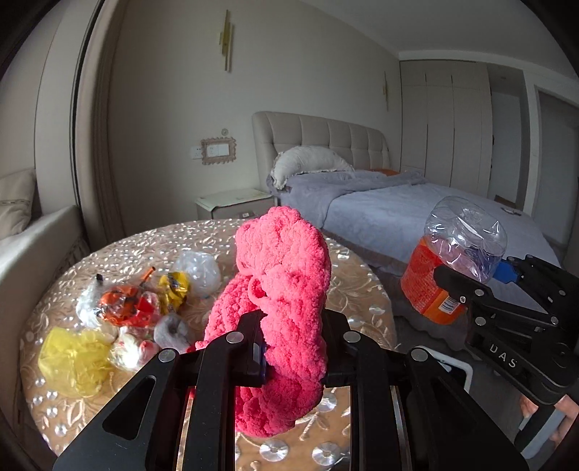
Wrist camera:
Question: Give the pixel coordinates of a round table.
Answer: (366,290)

